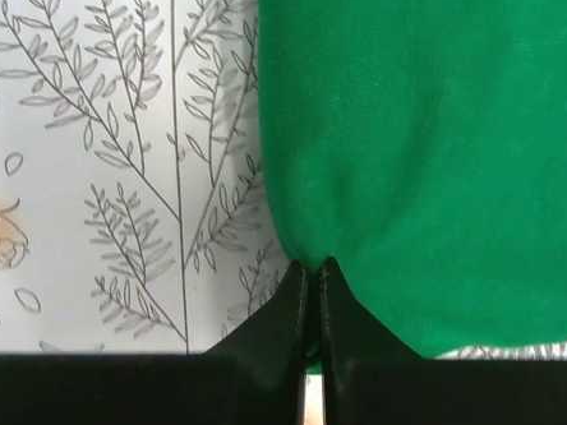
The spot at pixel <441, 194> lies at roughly 0.148 metres from the camera.
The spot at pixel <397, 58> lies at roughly 0.134 metres from the camera.
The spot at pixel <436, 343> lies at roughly 0.166 metres from the camera.
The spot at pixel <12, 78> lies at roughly 0.126 metres from the camera.
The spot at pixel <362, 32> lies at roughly 0.130 metres from the camera.
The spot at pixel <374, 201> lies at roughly 0.146 metres from the camera.
